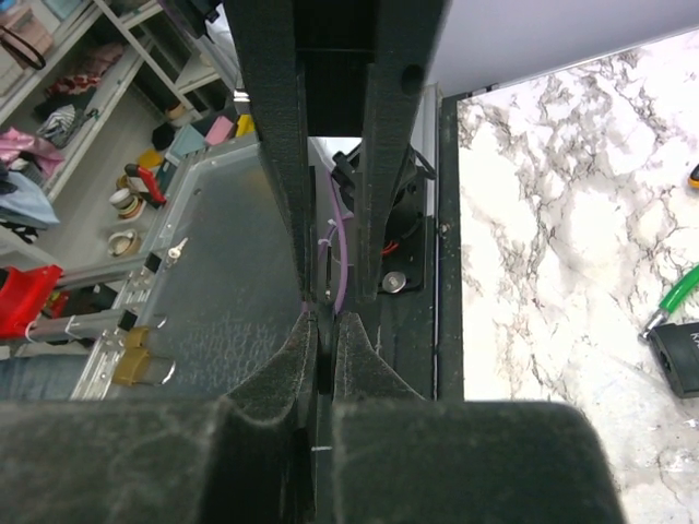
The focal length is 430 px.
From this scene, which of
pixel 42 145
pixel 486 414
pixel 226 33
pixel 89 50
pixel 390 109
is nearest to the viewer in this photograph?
pixel 486 414

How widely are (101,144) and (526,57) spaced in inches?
100.80

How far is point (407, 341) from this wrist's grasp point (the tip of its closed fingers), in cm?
33.6

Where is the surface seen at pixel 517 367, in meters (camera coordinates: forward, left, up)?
(0.406, -0.156, -0.097)

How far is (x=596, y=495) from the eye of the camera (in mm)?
31

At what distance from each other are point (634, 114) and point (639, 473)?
15.81 inches

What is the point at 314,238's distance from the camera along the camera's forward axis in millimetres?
158

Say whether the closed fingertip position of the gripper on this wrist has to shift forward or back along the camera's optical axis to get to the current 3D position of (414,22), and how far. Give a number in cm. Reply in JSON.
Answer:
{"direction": "back", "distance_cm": 2.7}

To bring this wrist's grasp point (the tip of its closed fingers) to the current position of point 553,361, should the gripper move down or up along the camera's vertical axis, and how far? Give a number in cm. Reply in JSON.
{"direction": "down", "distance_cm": 7.0}

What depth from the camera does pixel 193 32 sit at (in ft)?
1.43

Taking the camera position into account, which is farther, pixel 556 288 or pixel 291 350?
pixel 556 288

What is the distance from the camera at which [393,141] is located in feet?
0.46

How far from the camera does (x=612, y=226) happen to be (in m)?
0.44

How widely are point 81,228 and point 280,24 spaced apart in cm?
263.5

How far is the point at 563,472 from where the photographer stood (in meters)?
0.03

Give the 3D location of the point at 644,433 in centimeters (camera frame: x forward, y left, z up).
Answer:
(33.5, -23.1, -13.4)

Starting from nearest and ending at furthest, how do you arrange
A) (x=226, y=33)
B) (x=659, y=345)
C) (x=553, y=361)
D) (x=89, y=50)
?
(x=659, y=345)
(x=553, y=361)
(x=226, y=33)
(x=89, y=50)

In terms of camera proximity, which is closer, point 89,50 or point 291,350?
point 291,350

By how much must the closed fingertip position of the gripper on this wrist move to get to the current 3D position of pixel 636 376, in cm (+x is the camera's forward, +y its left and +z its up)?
(20.9, -24.6, -7.5)

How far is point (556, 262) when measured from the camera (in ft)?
1.47

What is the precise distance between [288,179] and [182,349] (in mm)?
549

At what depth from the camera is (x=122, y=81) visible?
2238 mm

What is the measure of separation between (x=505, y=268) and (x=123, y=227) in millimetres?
2321

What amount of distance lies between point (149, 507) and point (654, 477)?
15.83 inches

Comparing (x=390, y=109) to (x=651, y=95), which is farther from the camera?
(x=651, y=95)

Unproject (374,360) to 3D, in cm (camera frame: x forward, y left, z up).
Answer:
(9.8, -0.5, -2.2)

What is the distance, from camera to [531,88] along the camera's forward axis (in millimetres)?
605
